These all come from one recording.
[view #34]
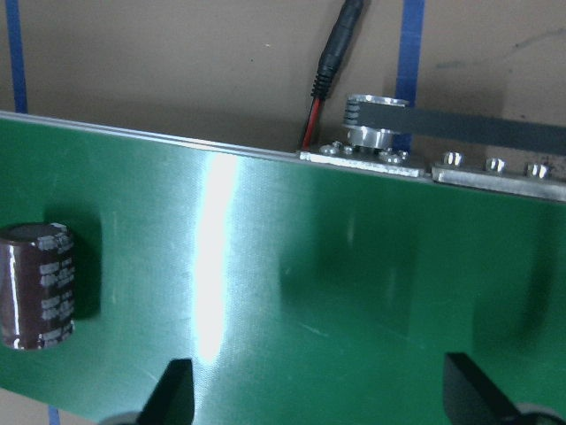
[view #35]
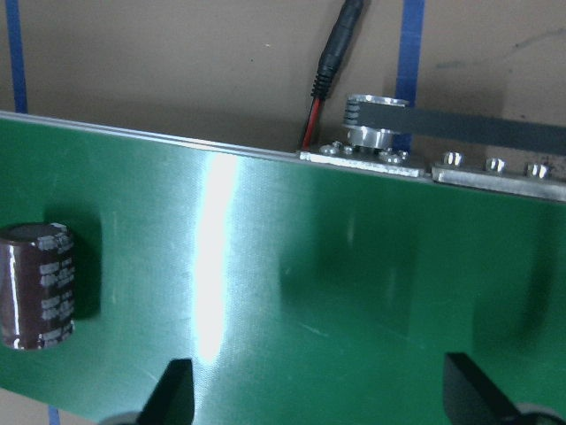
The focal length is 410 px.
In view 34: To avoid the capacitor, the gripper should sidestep right.
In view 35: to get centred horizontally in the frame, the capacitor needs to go right.
